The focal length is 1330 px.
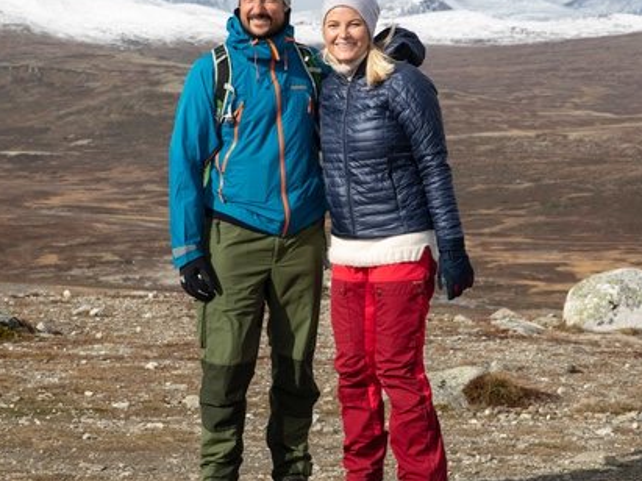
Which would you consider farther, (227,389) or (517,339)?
(517,339)

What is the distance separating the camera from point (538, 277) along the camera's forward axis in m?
65.7

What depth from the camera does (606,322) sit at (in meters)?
28.7

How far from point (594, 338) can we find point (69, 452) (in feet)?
50.2

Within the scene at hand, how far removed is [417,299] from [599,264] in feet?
212

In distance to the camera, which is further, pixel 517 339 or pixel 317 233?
pixel 517 339

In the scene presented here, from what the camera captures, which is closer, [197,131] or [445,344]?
[197,131]

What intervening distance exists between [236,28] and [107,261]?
192ft

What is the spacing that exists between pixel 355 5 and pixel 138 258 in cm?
5985

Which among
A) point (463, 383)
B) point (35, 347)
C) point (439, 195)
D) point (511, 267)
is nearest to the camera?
point (439, 195)

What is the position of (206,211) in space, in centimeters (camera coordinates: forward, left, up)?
(855, 74, 19)

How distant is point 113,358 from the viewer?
21.2 m

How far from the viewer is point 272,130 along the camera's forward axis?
8.38m

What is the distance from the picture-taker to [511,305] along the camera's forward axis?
2113 inches

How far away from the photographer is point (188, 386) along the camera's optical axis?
18.3 metres

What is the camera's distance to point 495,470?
1187cm

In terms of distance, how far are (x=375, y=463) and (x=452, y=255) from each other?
5.32 ft

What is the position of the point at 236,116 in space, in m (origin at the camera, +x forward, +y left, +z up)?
(8.32, 0.53, 0.78)

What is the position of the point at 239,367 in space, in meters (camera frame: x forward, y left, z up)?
(8.65, 0.53, -0.83)

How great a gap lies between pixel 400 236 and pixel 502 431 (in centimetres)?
746

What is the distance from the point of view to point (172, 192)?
8.28m

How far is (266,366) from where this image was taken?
20658 millimetres

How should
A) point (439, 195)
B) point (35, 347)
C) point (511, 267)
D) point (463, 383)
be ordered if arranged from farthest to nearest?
point (511, 267) > point (35, 347) > point (463, 383) > point (439, 195)
